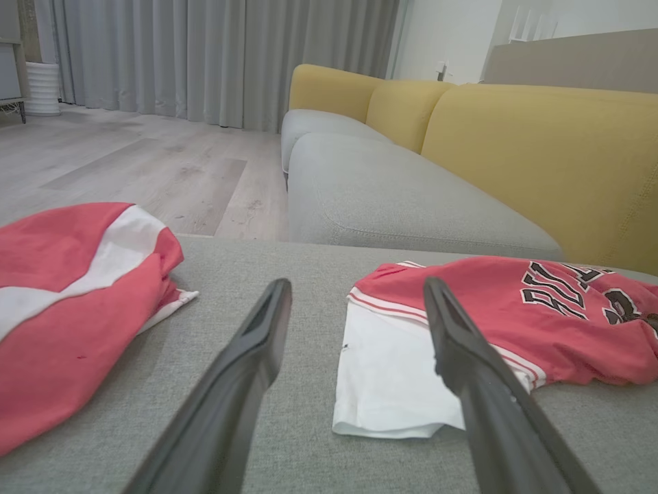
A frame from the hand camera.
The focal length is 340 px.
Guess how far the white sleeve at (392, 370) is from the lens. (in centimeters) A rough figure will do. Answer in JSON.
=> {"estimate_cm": 21}
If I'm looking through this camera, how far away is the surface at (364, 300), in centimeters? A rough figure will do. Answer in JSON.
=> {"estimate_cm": 28}
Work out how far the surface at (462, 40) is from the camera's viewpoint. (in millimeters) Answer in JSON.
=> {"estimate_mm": 1920}
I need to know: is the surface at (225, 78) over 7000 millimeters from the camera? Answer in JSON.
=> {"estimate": false}
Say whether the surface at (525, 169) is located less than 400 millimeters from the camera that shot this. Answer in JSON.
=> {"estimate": false}
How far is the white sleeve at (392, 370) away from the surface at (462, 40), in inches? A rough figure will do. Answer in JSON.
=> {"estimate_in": 89}
